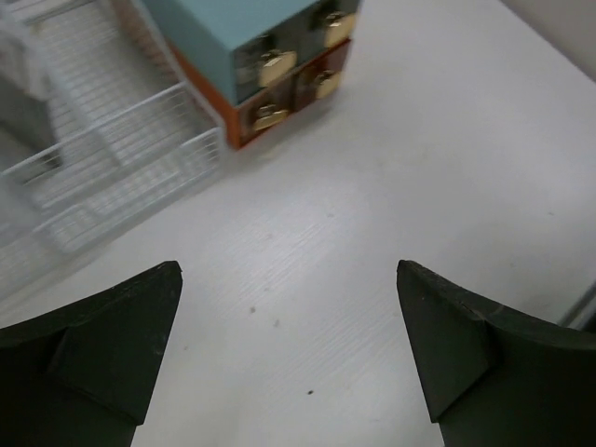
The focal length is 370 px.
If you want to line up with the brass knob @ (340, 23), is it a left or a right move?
right
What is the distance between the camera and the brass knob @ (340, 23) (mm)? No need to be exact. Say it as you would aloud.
three hundred thirty-six millimetres
